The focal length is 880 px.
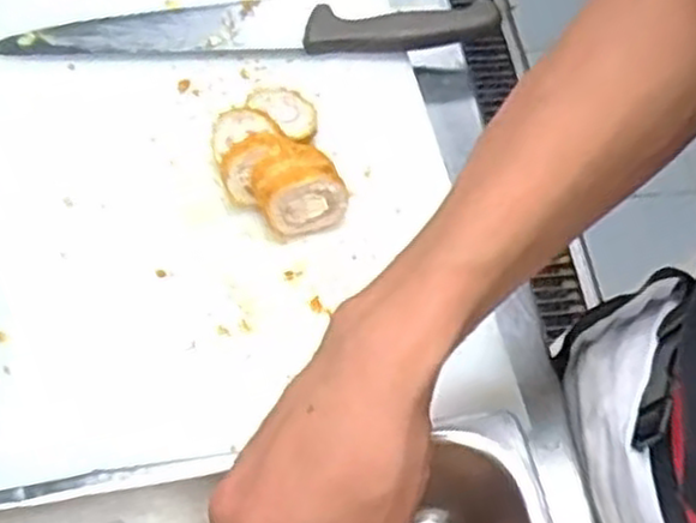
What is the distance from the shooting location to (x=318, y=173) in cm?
52.8

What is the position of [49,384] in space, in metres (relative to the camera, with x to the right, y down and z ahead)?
(-0.169, 0.070, 0.496)

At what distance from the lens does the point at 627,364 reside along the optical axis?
44.0 cm

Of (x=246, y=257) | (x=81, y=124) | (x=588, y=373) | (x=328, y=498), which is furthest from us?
(x=81, y=124)

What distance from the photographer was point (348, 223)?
554mm

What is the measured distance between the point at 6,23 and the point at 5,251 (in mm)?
206

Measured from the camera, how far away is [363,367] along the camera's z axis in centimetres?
32.7

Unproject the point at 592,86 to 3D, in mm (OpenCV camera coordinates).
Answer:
(95, -68, 343)

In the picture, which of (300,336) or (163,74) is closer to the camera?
(300,336)

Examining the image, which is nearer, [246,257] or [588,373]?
[588,373]

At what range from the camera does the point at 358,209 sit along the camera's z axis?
560 millimetres

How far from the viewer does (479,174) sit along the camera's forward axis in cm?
34.7

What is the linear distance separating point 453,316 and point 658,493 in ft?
0.46

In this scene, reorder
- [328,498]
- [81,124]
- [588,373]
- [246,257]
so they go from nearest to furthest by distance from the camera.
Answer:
[328,498] < [588,373] < [246,257] < [81,124]

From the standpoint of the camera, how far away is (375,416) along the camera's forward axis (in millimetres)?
324

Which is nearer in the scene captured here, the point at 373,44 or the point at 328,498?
the point at 328,498

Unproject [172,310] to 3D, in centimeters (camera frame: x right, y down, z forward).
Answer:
(-10.4, 2.9, 51.6)

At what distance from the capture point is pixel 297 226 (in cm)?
54.3

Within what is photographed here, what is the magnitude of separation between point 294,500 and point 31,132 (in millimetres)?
380

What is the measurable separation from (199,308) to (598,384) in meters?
0.23

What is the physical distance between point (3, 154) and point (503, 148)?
38.4 centimetres

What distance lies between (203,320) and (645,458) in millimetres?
251

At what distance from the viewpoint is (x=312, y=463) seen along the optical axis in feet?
1.09
